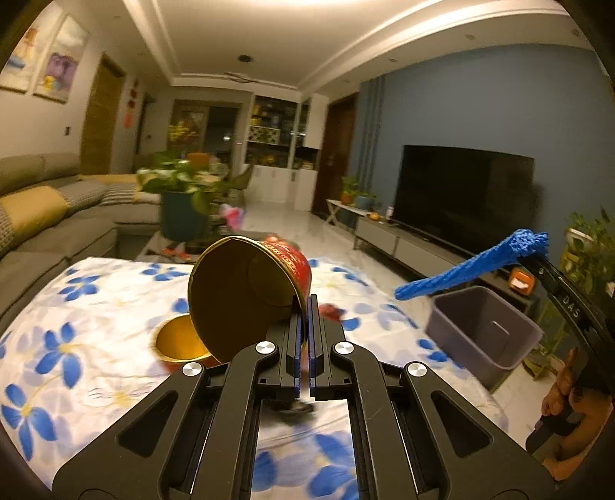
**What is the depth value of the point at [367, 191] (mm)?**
About 3094 mm.

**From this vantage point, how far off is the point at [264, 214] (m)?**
It's about 3.760 m away.

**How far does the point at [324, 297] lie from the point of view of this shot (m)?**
0.420 m from the camera.

